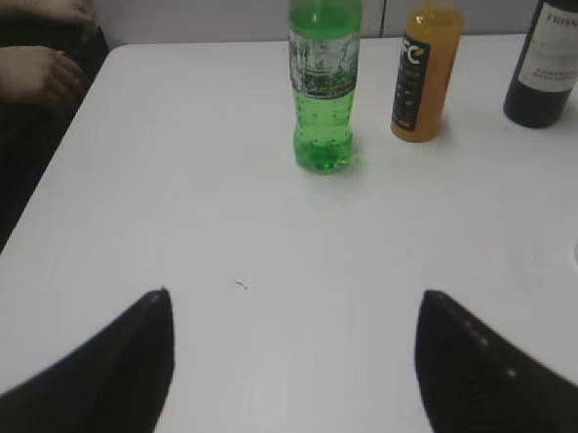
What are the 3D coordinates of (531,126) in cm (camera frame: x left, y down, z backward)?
(-25.5, -9.6, -50.7)

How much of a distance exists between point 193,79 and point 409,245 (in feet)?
1.12

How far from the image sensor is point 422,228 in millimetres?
420

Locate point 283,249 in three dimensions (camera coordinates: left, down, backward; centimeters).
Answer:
(0.5, 2.8, -40.5)

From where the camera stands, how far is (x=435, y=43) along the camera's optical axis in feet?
1.33

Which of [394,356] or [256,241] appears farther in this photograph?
[256,241]

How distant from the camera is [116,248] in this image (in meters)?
0.41

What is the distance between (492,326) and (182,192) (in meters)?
0.29

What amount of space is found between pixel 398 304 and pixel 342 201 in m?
0.11

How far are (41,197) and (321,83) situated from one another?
0.923 ft

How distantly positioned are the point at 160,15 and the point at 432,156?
407 mm

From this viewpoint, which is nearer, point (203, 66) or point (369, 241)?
point (369, 241)

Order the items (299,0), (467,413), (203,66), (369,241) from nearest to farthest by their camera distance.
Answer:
(467,413)
(299,0)
(369,241)
(203,66)

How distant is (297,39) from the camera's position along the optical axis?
0.35 m

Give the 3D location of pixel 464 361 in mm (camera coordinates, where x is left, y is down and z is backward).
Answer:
(-34, 28, -94)

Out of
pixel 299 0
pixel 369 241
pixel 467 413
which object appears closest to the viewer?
pixel 467 413

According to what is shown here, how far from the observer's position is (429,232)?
16.43 inches

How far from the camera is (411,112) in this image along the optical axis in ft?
1.54

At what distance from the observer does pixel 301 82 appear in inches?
14.82

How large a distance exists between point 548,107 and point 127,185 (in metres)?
0.42

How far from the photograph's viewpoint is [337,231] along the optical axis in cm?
41.8

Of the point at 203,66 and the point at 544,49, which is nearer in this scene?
the point at 544,49

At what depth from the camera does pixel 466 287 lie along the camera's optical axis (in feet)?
1.24
